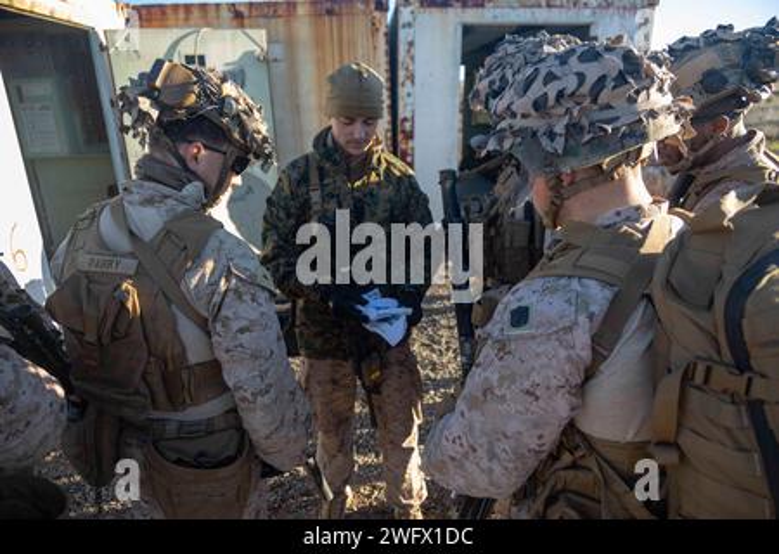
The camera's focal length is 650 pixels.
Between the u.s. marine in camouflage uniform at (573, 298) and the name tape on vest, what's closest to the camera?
The u.s. marine in camouflage uniform.
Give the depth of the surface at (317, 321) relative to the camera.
185.1 cm.
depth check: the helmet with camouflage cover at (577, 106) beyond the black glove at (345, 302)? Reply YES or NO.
NO.
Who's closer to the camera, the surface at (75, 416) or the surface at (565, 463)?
The surface at (565, 463).
